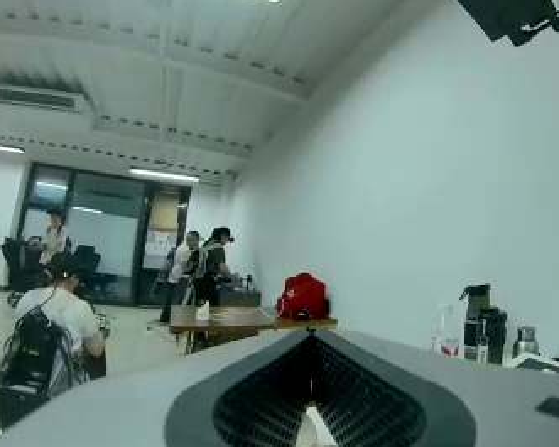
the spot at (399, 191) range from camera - 1.32 m.
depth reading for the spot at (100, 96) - 2.58 m.
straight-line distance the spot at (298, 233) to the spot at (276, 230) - 0.49 m.
